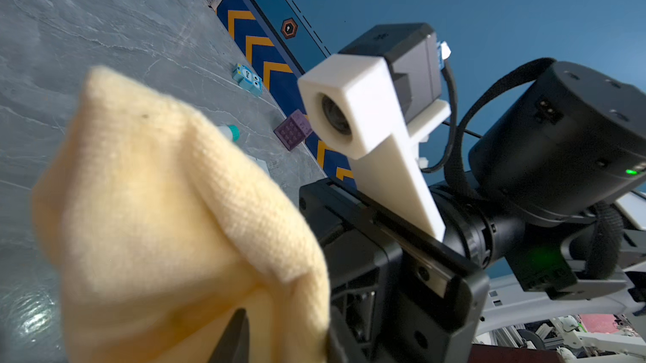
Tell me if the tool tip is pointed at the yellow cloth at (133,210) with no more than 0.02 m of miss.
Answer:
No
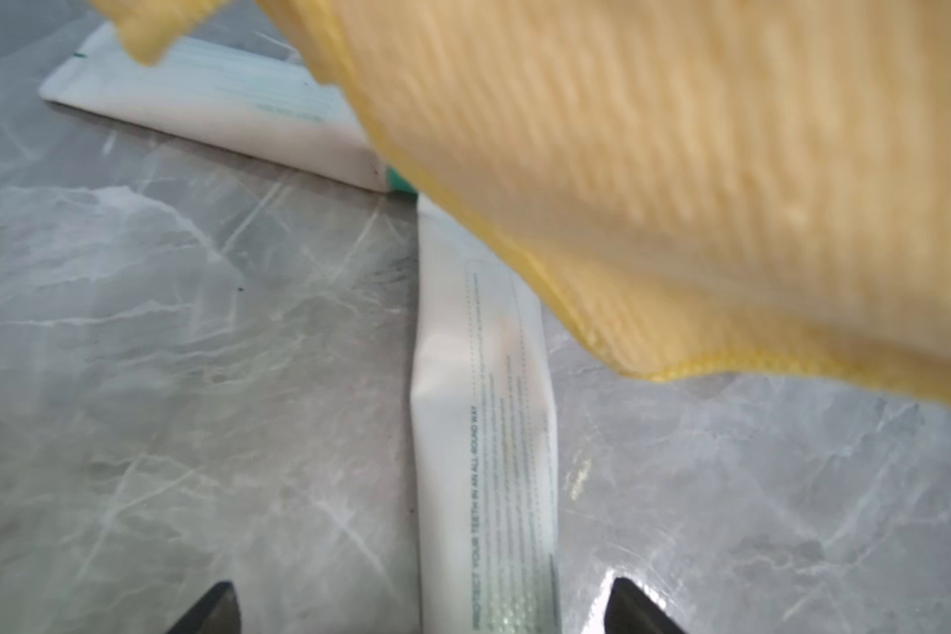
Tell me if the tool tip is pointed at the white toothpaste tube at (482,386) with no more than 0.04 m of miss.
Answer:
Yes
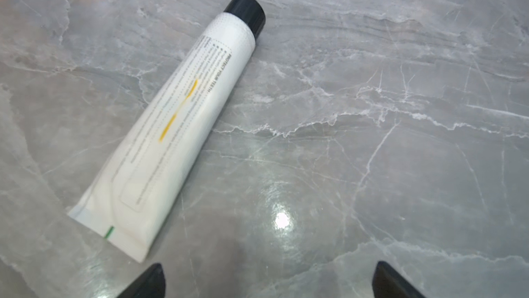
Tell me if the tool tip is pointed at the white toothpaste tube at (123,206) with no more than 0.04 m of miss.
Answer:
No
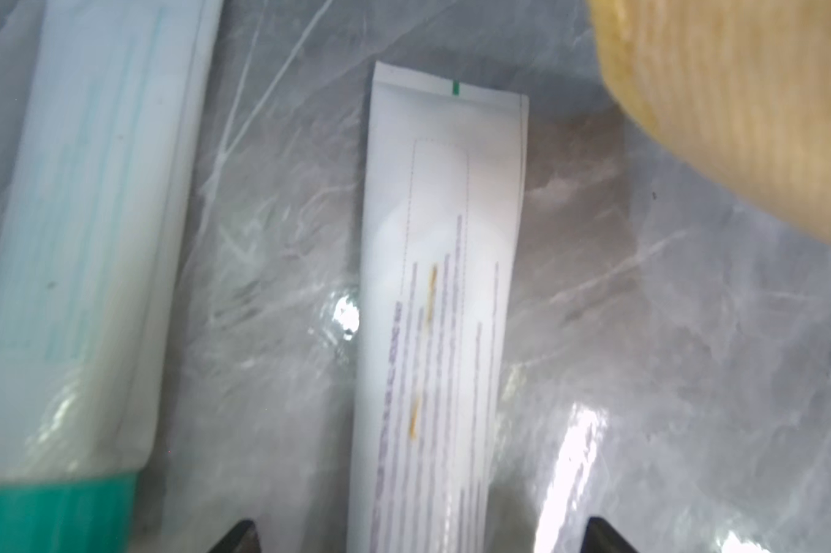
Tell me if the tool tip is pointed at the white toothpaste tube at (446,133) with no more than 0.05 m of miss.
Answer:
No
